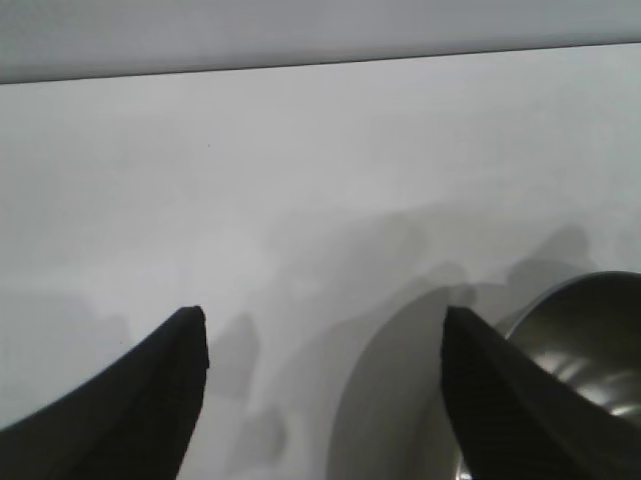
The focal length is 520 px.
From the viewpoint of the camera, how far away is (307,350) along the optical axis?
0.916ft

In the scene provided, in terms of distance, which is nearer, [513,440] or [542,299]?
[513,440]

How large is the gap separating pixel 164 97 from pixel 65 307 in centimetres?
12.4

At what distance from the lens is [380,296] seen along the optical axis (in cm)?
30.7

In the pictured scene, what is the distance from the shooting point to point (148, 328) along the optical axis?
25.0 cm

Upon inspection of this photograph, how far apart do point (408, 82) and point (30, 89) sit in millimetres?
235

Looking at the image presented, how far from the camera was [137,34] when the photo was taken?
0.272 metres

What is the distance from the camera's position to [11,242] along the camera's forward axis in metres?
0.237

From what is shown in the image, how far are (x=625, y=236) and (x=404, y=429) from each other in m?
0.250

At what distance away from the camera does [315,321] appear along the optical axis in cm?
28.6

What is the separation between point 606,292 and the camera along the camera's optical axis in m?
0.270

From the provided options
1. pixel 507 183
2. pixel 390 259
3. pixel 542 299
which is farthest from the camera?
pixel 507 183

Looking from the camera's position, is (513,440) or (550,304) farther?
(550,304)

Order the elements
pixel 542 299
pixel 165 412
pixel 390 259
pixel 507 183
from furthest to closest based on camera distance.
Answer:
pixel 507 183 > pixel 390 259 > pixel 542 299 > pixel 165 412

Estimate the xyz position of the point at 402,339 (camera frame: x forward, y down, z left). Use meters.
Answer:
(0.304, 0.066, -0.044)

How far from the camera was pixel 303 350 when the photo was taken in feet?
0.913

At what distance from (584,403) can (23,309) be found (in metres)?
0.230

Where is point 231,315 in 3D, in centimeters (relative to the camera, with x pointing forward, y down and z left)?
(26.8, 4.6, 4.9)

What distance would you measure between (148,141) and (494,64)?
0.278 metres

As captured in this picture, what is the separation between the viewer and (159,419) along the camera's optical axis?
0.300 ft

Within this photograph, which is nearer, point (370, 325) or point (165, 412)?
point (165, 412)

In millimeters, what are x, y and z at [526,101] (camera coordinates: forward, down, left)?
(415, -100, -159)

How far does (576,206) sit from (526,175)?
0.049 meters
